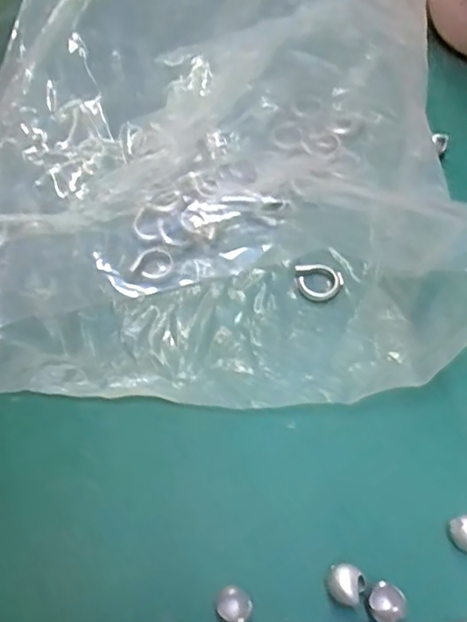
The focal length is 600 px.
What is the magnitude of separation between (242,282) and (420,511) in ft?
0.504

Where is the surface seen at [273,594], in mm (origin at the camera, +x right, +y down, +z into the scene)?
(17, 124, 252)

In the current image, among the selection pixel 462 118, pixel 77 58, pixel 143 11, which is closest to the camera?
pixel 77 58

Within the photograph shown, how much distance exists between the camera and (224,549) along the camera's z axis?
0.260m

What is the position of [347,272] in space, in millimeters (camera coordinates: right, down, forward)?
(65, -21, 351)

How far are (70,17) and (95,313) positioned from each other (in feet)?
0.506

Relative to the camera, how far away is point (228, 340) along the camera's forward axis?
12.55 inches

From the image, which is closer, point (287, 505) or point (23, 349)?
point (287, 505)

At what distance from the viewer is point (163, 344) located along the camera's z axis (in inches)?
12.56

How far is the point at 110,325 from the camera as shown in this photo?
322 millimetres

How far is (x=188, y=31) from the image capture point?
1.144 ft

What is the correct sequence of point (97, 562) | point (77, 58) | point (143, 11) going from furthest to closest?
1. point (143, 11)
2. point (77, 58)
3. point (97, 562)

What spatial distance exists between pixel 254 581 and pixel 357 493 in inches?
2.49

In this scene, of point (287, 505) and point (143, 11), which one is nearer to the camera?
point (287, 505)

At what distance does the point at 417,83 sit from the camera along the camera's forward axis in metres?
0.331

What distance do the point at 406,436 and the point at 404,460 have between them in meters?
0.014

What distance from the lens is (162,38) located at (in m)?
0.338

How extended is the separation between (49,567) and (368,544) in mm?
146

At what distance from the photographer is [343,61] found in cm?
31.2

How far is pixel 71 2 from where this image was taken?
1.061 feet

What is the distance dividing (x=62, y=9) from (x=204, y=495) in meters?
0.259

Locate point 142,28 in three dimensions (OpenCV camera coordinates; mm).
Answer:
(-49, -150, 330)

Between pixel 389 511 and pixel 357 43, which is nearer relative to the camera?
pixel 389 511
